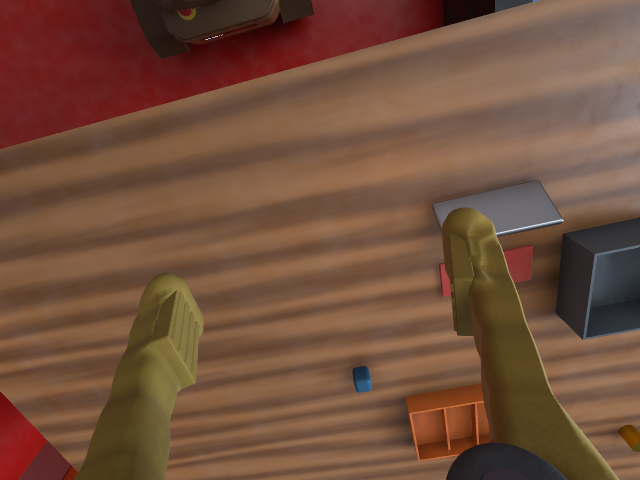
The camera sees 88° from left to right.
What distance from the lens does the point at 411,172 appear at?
355mm

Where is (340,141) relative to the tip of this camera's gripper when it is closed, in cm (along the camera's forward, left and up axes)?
(20.5, -2.3, 11.3)

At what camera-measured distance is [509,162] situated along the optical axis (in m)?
0.352

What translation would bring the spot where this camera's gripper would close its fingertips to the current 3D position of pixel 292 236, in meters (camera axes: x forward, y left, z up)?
(0.252, 0.030, 0.017)

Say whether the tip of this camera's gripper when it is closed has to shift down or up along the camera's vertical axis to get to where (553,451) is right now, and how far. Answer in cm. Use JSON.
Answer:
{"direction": "down", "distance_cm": 2.1}

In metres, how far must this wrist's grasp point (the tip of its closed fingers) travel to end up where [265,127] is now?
0.241

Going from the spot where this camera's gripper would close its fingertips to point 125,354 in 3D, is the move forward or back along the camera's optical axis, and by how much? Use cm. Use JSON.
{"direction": "back", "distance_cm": 3.5}

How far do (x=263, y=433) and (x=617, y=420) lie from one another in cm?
57.4

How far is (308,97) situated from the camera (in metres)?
0.322

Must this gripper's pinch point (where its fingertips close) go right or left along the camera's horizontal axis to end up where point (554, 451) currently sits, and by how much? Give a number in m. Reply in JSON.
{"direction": "right", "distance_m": 0.039}

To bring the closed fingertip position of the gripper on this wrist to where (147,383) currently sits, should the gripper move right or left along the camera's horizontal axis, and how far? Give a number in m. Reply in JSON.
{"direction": "left", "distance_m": 0.045}

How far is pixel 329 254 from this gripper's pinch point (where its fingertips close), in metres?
0.264

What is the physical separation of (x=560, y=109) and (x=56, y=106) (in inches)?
54.63

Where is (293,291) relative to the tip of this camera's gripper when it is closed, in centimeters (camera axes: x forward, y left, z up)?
(28.6, 3.1, -5.3)

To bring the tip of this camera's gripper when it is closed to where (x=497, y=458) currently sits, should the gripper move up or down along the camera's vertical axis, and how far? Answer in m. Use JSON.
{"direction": "down", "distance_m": 0.021}

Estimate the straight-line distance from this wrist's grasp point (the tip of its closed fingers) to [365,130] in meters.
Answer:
0.240

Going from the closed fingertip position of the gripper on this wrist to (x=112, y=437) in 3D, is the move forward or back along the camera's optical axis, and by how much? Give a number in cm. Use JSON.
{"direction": "back", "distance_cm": 6.0}

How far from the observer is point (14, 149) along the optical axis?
34.1 centimetres

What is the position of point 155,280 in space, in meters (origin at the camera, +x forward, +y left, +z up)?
(0.126, 0.062, -0.015)

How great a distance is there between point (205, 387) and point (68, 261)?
0.254m
